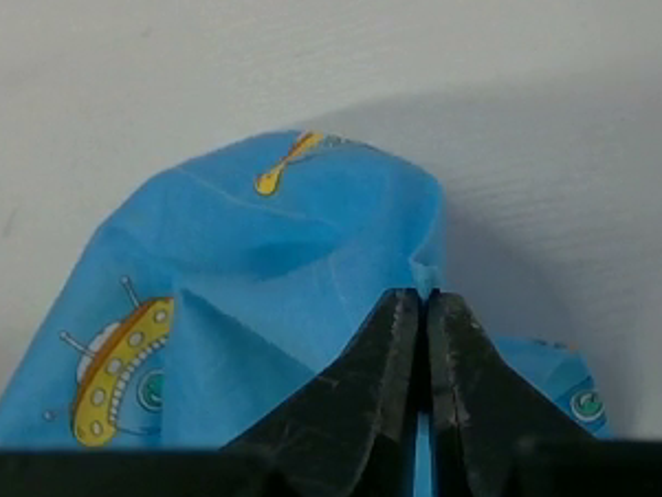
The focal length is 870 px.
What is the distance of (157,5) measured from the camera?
36.3 centimetres

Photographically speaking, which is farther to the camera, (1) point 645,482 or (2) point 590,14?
(2) point 590,14

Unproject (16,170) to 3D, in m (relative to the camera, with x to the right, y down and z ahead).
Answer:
(-0.130, -0.033, 0.375)

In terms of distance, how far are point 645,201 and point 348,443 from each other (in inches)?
9.17

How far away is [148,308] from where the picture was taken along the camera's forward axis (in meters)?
0.277

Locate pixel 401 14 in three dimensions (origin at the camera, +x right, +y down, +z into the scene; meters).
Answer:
(0.027, -0.090, 0.326)

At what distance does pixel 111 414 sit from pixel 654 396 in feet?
0.568

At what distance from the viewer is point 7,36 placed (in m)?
0.386

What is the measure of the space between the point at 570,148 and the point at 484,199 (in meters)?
0.035

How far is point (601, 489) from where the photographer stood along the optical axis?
32 mm

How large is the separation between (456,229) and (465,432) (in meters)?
0.228

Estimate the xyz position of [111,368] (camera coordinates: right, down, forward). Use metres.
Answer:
(-0.067, 0.037, 0.280)

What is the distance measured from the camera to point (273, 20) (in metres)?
0.344

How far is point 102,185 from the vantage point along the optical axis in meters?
0.359

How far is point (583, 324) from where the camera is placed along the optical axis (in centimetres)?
28.9

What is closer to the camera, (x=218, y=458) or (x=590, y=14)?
(x=218, y=458)

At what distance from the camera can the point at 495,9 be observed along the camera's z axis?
1.029 ft

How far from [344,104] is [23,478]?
301mm

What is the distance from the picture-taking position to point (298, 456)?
0.261ft

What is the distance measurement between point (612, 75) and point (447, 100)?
60 mm
